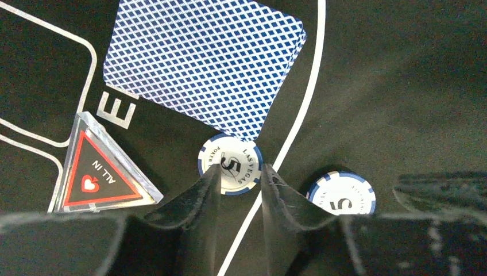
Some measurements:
Please find the distance between the triangle marker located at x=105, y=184 and the gripper's fingertips. Roughly 8.5cm.
In the left-right direction, how far is the blue-white chip located at x=340, y=192 from the fingers? Right 5.9cm.
The blue-white chip located at x=340, y=192 — depth? Roughly 14.7cm.
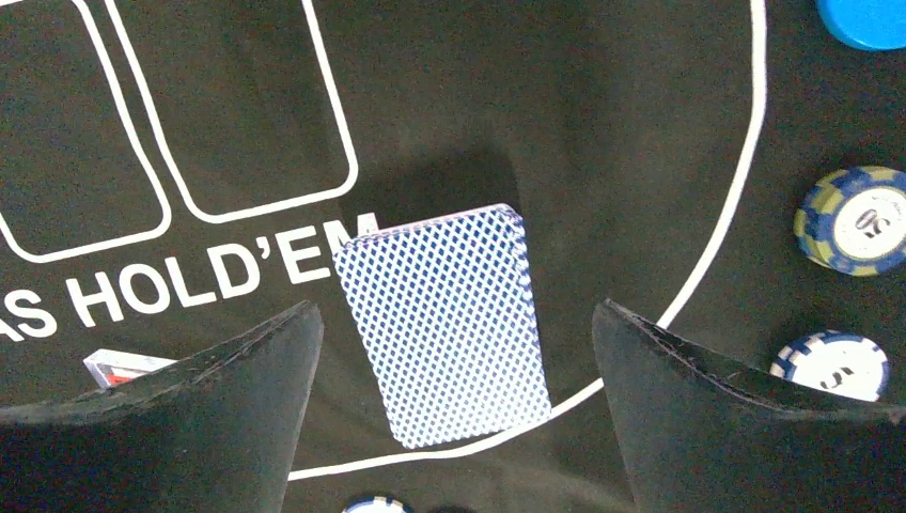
Please find the distance between the striped poker chip located at x=850, y=214 and the gripper's fingertips. Roughly 15.1cm.
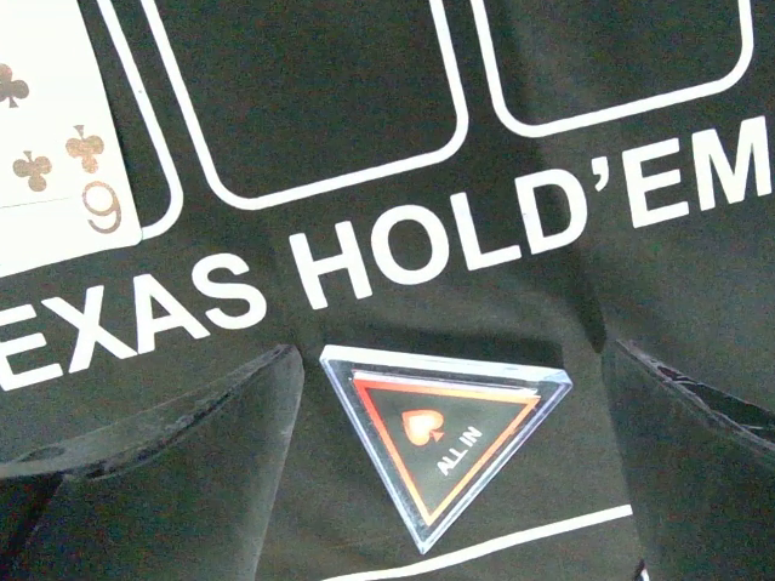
Please find the distance between the triangle located at x=444, y=414 and the gripper's fingertips. Roughly 1.8cm.
